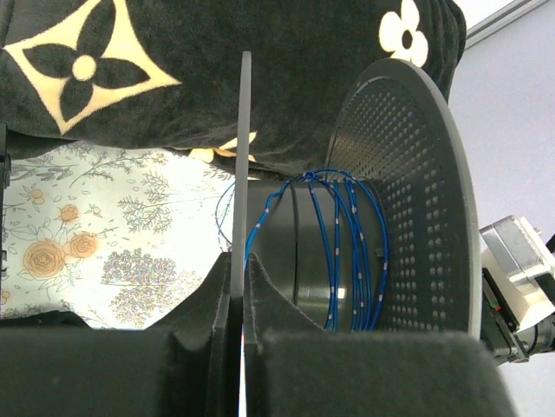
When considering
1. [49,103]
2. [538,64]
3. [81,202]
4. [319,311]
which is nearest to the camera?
[319,311]

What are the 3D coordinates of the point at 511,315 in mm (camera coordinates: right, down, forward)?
(160, 74, 268)

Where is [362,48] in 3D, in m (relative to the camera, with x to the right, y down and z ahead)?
(0.094, -0.179, 0.427)

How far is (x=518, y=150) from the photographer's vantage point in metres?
0.763

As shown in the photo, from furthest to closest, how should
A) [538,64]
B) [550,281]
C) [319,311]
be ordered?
[538,64] → [550,281] → [319,311]

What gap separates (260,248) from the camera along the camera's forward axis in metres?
0.155

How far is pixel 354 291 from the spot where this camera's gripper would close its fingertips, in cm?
4.9

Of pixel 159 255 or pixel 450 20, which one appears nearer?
pixel 159 255

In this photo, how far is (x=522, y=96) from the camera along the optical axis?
0.755m

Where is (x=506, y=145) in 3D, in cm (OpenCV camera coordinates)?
(45.3, -12.5, 77.8)

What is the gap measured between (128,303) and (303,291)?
0.322 meters

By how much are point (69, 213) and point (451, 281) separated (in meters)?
0.401

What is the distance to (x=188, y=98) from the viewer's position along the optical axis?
0.369 meters

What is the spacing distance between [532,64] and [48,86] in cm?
82.0

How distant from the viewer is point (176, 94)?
361 mm

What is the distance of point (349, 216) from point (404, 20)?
40.1 cm

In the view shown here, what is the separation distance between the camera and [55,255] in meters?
0.377

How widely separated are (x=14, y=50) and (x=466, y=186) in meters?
0.383

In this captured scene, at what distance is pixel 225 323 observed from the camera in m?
0.080

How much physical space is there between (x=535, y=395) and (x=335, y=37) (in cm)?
76.2

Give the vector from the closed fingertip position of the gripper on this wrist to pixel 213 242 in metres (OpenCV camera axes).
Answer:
(-0.071, 0.026, 0.348)

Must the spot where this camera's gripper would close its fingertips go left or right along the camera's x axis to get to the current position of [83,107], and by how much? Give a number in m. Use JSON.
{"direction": "left", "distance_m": 0.172}

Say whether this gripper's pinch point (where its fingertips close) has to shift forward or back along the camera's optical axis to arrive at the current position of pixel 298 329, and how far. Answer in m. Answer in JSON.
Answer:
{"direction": "back", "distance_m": 0.071}

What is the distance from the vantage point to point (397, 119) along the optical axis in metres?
0.152

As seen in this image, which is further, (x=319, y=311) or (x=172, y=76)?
(x=172, y=76)

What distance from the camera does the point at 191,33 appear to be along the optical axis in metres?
0.334

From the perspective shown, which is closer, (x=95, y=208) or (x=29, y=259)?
(x=29, y=259)
